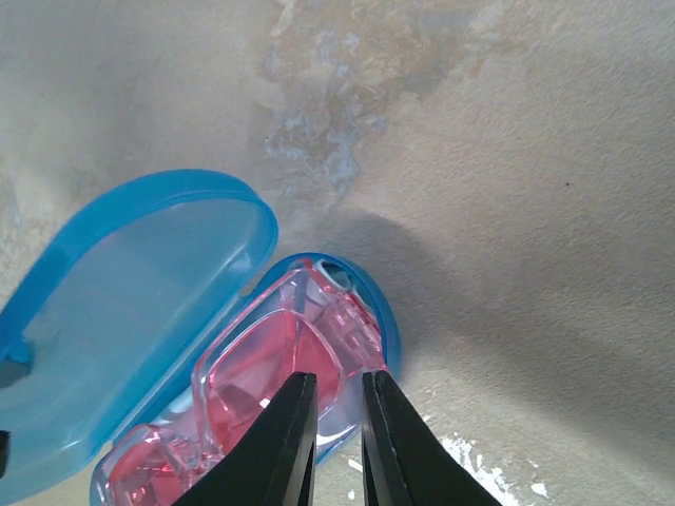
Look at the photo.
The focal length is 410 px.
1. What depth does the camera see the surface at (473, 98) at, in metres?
0.122
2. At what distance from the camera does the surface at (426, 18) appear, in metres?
0.128
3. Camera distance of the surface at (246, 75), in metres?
0.162
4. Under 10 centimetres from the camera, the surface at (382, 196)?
No.
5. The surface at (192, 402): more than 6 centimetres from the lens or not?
Yes.
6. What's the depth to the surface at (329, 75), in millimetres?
145
